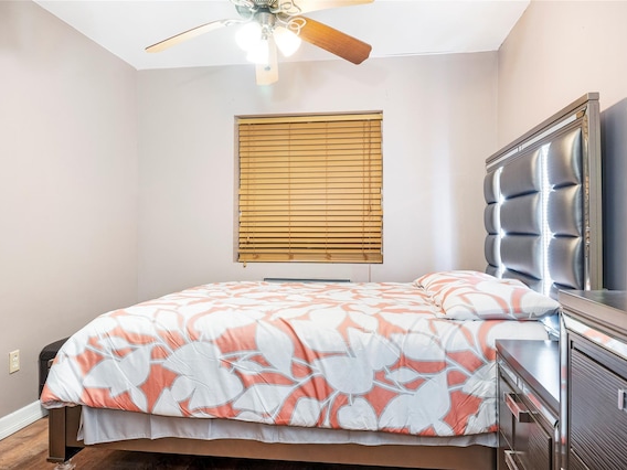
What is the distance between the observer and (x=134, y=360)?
5.43 ft

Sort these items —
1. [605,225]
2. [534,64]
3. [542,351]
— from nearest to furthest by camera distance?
1. [542,351]
2. [605,225]
3. [534,64]

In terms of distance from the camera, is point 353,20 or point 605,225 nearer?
point 605,225

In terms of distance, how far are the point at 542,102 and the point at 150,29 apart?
2.72 meters

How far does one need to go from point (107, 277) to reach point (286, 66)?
7.59ft

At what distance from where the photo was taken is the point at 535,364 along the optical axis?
1243 mm

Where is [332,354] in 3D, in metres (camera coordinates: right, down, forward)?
(0.08, 0.48, 1.59)

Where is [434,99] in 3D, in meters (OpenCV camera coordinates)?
(1.00, -1.12, 3.28)

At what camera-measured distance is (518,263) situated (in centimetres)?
220

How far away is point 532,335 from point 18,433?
111 inches

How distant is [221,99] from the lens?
3545mm

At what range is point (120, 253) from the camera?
11.2 ft

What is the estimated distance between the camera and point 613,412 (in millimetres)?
673

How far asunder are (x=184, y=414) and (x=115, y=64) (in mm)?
2995

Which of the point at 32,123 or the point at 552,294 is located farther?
the point at 32,123

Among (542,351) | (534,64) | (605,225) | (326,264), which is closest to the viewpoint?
(542,351)

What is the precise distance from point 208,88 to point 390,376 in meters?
3.01

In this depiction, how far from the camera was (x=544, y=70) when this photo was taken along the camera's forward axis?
7.60 feet

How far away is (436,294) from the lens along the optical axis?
2075mm

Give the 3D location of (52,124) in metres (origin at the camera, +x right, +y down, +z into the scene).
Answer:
(-1.76, -0.75, 2.68)

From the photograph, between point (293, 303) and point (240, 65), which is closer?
point (293, 303)

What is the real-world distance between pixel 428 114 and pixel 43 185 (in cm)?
289

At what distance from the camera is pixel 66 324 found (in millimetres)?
2795
